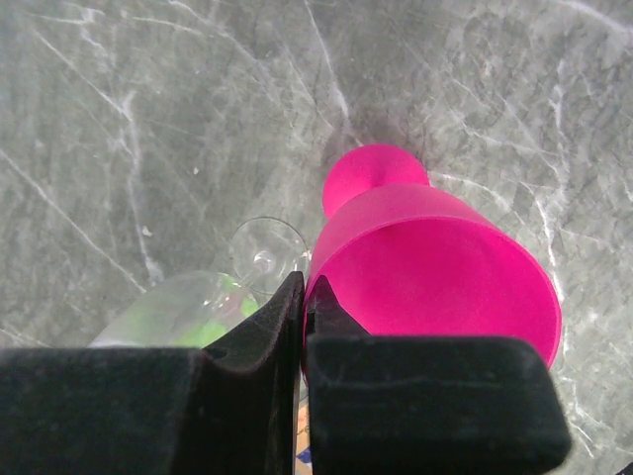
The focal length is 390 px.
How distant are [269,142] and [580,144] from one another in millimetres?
218

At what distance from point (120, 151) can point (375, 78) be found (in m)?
0.218

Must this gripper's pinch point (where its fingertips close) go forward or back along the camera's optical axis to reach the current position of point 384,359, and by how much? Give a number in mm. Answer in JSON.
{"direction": "back", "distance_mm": 116}

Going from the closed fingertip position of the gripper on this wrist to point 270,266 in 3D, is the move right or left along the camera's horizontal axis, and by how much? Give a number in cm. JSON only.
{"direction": "left", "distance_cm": 4.2}

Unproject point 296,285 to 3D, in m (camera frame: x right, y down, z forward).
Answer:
(-0.009, 0.017, 0.127)

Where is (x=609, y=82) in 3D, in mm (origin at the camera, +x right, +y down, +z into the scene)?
(182, -97, 245)

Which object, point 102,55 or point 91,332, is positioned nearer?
point 102,55

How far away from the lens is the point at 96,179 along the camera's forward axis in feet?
1.106

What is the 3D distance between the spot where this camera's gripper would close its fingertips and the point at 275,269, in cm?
18.4

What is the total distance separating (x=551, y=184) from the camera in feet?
0.881

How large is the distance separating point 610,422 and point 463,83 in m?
0.289

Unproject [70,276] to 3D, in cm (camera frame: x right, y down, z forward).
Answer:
(-24.6, 4.1, 37.4)

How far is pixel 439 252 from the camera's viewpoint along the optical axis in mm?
181

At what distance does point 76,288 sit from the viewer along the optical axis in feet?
1.236

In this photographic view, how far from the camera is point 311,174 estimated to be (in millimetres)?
299

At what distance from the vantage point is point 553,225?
0.276 meters

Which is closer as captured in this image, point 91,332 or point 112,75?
point 112,75

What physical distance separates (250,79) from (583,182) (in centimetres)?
24.6

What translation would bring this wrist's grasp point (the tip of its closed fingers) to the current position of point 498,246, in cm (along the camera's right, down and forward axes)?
(7.2, -1.2, 0.2)

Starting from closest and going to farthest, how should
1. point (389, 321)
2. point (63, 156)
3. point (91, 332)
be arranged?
point (389, 321) < point (63, 156) < point (91, 332)

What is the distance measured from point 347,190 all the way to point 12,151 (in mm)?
311

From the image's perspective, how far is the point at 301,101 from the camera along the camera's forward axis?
28.5cm

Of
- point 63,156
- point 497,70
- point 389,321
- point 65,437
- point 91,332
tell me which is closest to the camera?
point 65,437

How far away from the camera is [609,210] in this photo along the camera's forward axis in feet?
0.873

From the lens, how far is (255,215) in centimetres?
31.8

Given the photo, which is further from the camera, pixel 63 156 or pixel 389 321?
pixel 63 156

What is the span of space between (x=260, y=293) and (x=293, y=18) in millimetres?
216
